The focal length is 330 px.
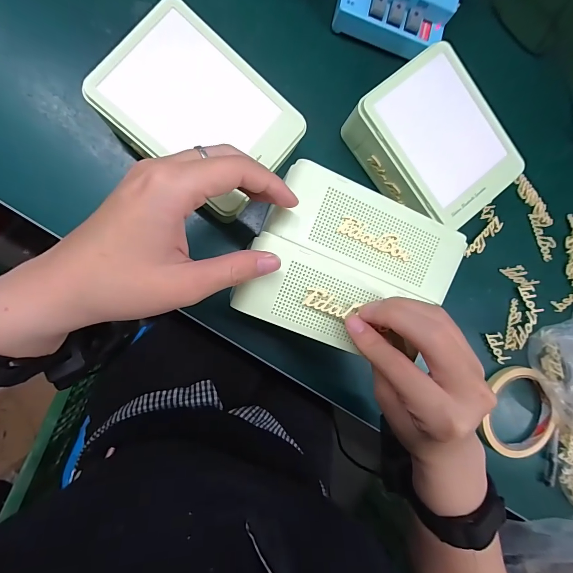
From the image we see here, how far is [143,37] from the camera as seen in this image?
0.244 meters

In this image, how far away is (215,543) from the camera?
16.9cm

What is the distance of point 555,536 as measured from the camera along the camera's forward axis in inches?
14.23

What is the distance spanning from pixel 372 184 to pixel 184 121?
7.09 inches

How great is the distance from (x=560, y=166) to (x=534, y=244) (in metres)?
0.102

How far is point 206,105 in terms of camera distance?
25.5 centimetres

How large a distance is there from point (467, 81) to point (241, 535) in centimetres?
37.7

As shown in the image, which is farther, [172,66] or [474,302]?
[474,302]

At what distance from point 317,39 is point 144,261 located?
11.71 inches

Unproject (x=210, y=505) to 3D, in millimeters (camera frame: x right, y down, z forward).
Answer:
(-44, 126, 191)

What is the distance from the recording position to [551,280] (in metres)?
0.374

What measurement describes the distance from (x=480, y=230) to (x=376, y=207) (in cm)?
19.3

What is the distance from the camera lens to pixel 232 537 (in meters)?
0.174

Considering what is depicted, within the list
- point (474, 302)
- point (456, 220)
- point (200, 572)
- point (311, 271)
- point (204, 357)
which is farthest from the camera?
point (204, 357)

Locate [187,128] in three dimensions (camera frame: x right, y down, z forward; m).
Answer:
(-0.075, -0.119, 0.252)

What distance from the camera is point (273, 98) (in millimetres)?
261

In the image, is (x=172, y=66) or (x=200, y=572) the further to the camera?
(x=172, y=66)

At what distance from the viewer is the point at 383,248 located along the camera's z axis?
225 mm

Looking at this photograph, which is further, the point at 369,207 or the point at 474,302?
the point at 474,302

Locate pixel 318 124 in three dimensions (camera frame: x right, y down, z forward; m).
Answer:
(0.032, -0.161, 0.329)

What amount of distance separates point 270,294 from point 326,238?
0.052 m

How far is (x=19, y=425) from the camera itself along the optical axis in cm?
78.9

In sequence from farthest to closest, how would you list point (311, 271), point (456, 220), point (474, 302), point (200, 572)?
point (474, 302), point (456, 220), point (311, 271), point (200, 572)
